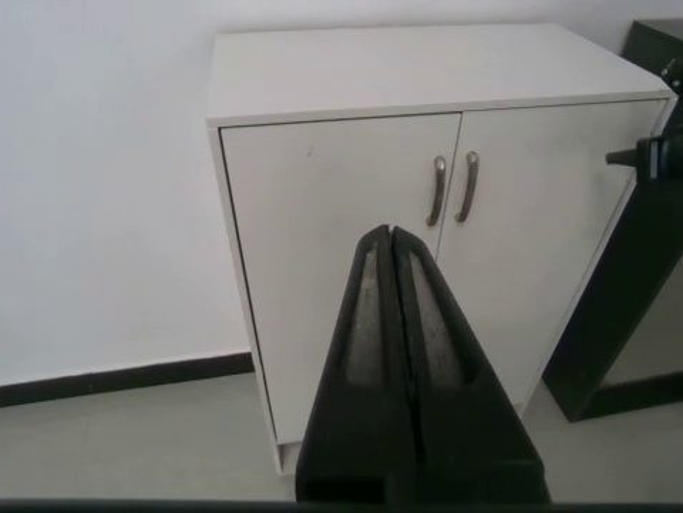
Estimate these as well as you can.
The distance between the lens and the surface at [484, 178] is 53.7 cm.
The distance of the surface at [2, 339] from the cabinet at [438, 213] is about 89.8 cm.
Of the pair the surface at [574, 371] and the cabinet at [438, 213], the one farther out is the surface at [574, 371].
